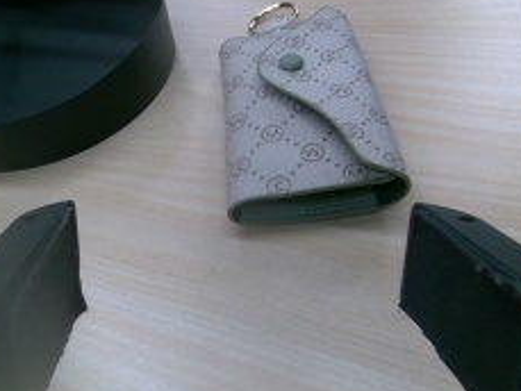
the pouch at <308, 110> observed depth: 19.3 centimeters
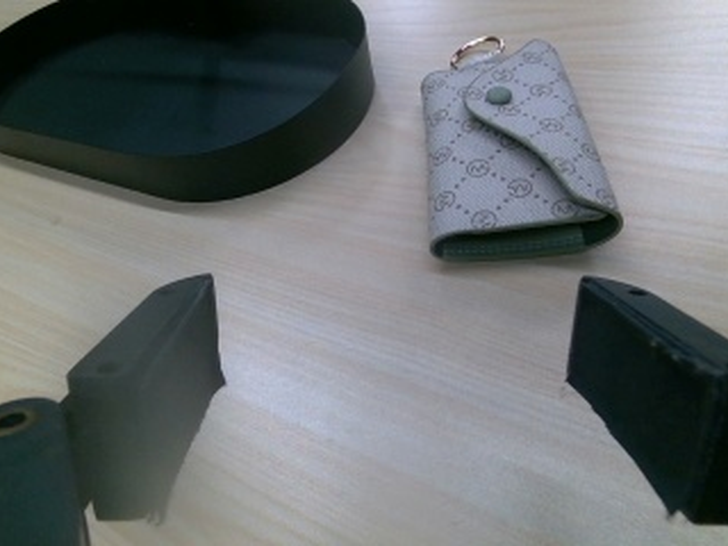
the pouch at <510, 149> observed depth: 18.7 centimeters
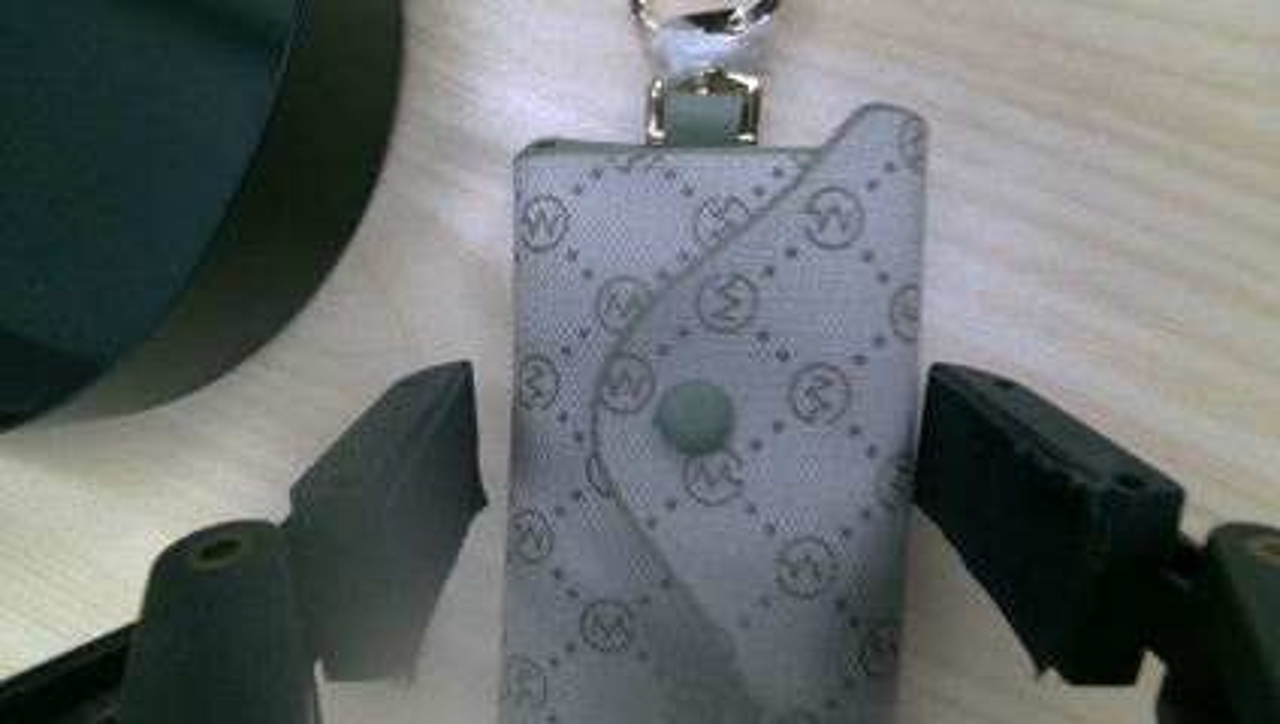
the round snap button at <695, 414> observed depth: 9.0 centimeters
